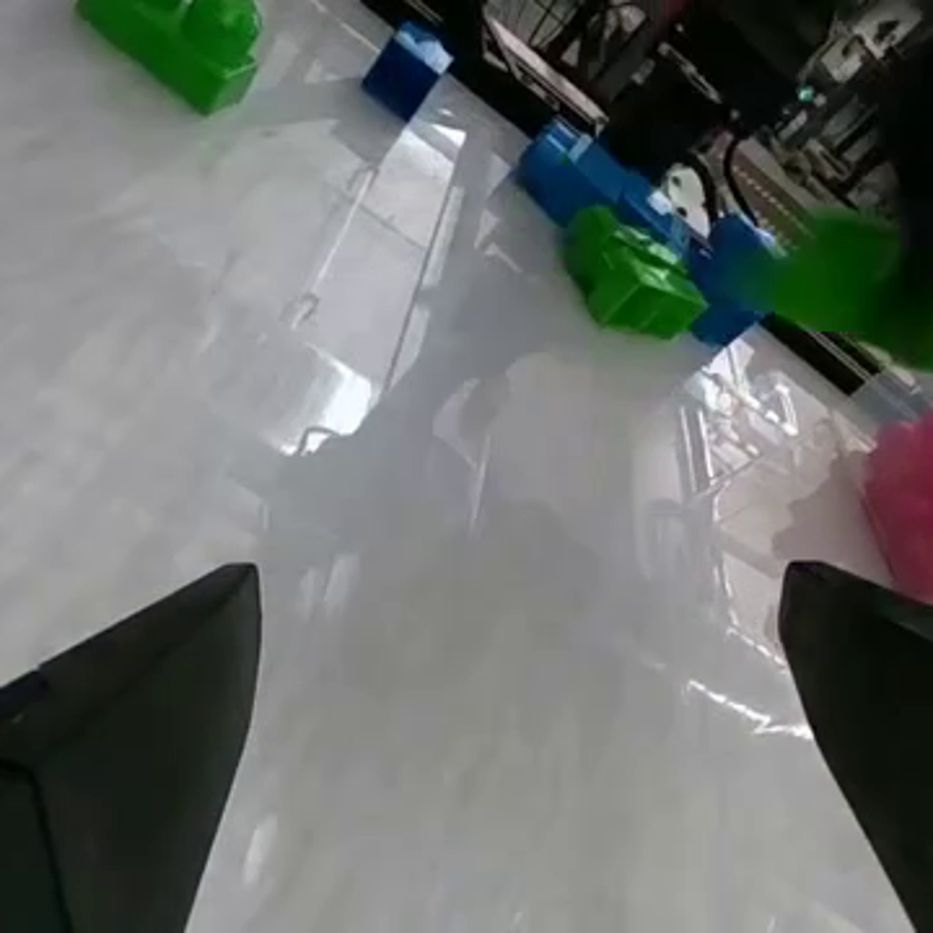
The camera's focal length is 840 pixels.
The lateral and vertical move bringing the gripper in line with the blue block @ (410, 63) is 25 millimeters to the left and 100 millimeters up.
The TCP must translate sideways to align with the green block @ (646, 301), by 99 millimeters to the right.
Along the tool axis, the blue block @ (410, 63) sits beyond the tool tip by 377 millimeters.
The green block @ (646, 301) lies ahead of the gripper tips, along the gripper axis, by 351 millimeters.
